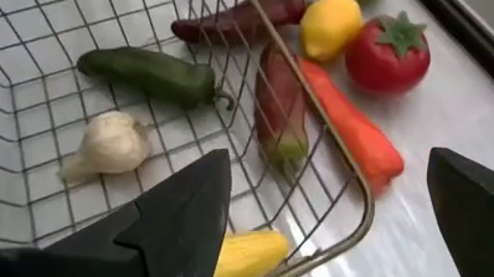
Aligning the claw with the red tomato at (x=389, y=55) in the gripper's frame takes 2.5 inches right and 0.9 inches down.
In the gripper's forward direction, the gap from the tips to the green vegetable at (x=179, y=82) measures 8.2 inches.
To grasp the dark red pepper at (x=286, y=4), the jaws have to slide left.
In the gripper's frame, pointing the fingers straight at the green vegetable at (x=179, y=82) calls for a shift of 4.0 inches left and 1.8 inches down.
